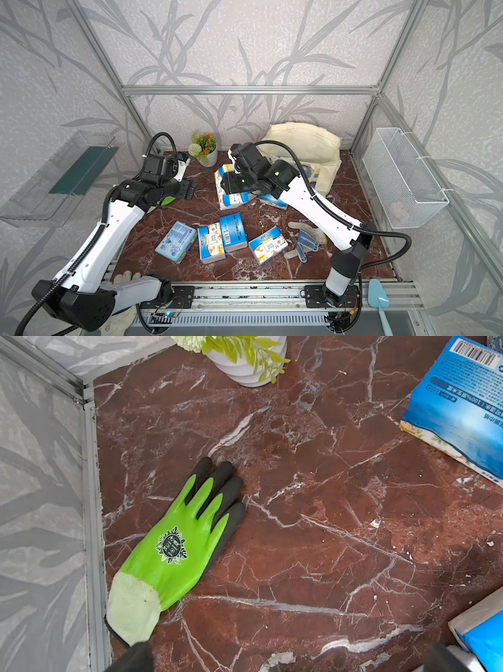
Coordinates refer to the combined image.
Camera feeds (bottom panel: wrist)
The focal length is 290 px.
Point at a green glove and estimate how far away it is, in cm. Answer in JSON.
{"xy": [183, 542], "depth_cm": 37.1}
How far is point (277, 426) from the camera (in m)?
0.405
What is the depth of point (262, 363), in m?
0.301
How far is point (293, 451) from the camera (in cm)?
39.1
